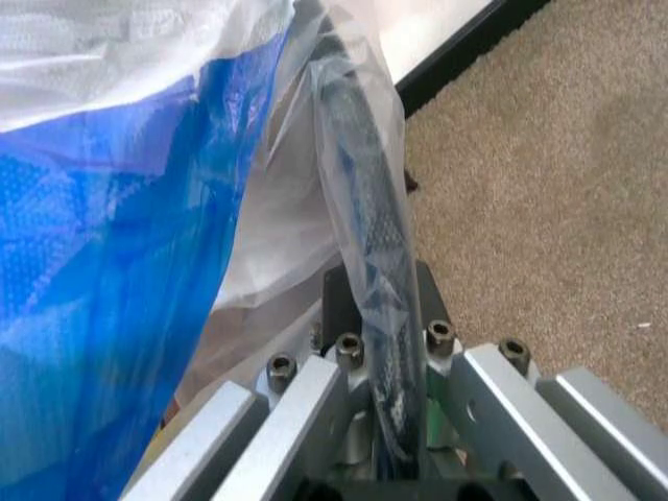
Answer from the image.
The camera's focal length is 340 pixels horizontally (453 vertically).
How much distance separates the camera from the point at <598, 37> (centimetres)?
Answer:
About 37.8 centimetres from the camera.
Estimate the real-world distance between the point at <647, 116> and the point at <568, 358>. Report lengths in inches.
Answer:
approx 8.0 inches
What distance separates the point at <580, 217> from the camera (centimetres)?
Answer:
Close to 34.8 centimetres.
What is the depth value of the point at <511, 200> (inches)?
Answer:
The point at <511, 200> sits about 15.2 inches away.
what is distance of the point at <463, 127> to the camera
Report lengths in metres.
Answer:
Close to 0.432 metres.
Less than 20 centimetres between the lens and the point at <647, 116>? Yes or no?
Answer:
no
